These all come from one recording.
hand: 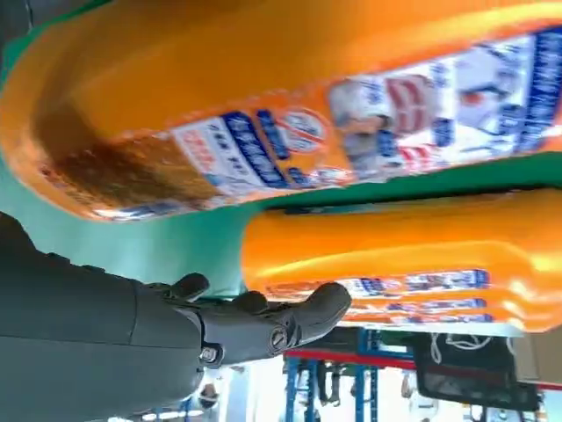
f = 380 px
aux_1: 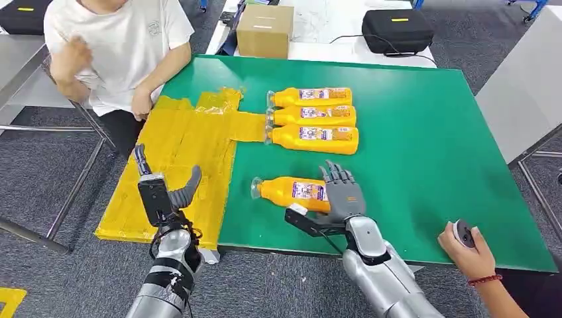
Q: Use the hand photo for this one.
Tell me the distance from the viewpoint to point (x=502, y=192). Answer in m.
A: 0.257 m
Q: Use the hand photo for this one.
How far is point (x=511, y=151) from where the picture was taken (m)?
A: 0.114 m
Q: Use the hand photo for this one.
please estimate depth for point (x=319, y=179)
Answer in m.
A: 0.125 m
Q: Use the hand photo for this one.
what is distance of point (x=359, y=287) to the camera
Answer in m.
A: 0.293 m
